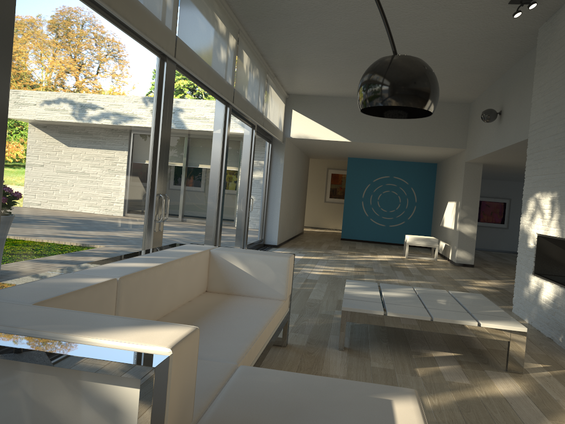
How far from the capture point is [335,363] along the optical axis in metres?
3.14

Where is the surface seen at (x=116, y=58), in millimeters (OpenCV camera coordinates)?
(-1098, -969, 3230)

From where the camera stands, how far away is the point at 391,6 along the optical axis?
498cm

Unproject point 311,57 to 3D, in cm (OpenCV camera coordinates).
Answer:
(42, -212, 702)

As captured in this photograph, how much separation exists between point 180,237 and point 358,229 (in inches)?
343

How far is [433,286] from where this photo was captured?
658cm

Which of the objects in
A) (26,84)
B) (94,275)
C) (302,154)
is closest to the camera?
(94,275)

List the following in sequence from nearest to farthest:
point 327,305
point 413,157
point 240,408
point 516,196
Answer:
point 240,408, point 327,305, point 413,157, point 516,196

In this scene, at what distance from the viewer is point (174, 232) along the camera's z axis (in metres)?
4.54

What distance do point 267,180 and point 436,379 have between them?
693 cm

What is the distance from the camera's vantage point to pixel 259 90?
7214 millimetres

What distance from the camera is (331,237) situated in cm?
1355

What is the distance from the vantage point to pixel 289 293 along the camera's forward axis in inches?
130

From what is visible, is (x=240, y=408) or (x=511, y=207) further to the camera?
(x=511, y=207)

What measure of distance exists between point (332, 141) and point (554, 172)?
546 centimetres

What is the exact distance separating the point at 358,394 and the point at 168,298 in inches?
48.0

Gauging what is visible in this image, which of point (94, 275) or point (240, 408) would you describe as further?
point (94, 275)

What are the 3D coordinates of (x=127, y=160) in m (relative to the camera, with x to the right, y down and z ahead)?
(-1.11, -0.32, 3.50)

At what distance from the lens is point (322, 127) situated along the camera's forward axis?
9.57 meters

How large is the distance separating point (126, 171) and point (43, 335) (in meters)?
2.40

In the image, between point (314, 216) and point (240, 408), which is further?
point (314, 216)

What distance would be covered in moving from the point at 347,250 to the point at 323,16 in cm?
595

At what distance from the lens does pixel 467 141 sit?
9.15 m
